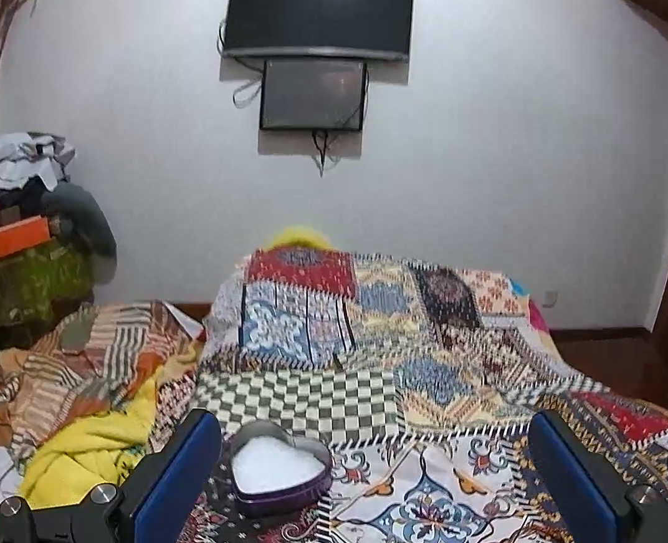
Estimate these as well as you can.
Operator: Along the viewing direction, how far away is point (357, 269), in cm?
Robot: 92.0 cm
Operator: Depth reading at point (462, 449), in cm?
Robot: 35.0 cm
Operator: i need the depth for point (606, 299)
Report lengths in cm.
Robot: 177.9 cm
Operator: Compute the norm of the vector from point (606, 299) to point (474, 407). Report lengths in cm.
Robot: 193.2 cm
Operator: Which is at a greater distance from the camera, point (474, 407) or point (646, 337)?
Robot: Point (646, 337)
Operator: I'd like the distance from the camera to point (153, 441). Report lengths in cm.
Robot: 40.6 cm
